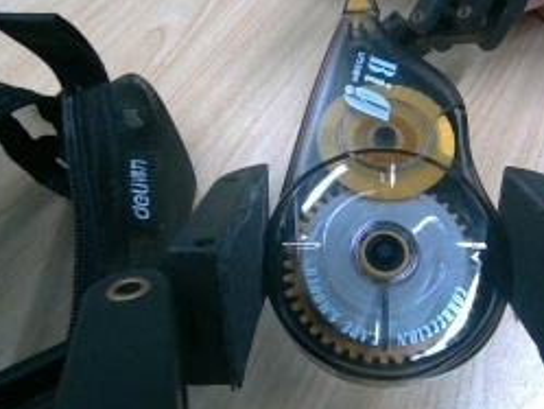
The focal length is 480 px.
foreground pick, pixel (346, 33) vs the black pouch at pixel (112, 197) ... Pixel (346, 33)
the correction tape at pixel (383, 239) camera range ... 9.1 centimetres
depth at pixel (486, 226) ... 9.0 centimetres
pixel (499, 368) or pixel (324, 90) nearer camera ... Pixel (324, 90)
